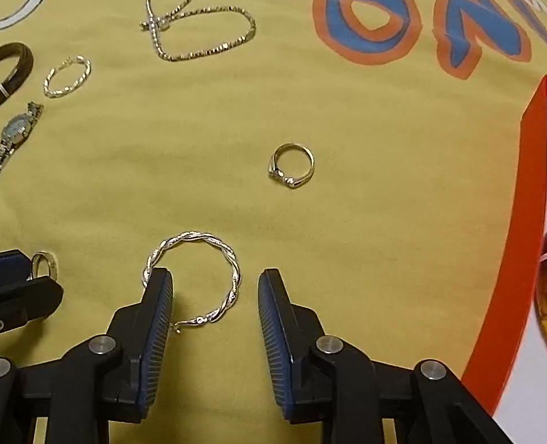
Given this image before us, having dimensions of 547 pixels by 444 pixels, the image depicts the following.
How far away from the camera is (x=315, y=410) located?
0.070 m

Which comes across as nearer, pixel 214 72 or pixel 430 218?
pixel 430 218

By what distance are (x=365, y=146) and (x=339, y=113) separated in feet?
0.075

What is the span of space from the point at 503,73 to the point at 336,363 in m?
0.223

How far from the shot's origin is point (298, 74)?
0.182 metres

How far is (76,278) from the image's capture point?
134mm

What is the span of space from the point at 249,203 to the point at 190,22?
0.484 feet

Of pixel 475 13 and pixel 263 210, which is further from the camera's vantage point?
pixel 475 13

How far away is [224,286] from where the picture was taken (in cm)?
13.3

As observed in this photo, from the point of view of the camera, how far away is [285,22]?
20.5 centimetres

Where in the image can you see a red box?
[533,199]

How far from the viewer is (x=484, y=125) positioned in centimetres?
17.1

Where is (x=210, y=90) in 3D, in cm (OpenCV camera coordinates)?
(-3.3, -7.1, 17.7)

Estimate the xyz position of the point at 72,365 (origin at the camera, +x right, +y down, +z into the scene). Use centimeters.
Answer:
(-4.3, 3.3, 6.4)

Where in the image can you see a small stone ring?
[292, 165]

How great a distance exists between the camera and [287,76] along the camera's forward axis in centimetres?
18.1

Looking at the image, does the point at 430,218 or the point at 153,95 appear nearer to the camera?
the point at 430,218

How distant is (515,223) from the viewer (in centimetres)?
14.5

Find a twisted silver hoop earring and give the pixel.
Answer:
[201,279]

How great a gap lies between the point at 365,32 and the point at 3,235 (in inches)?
9.92
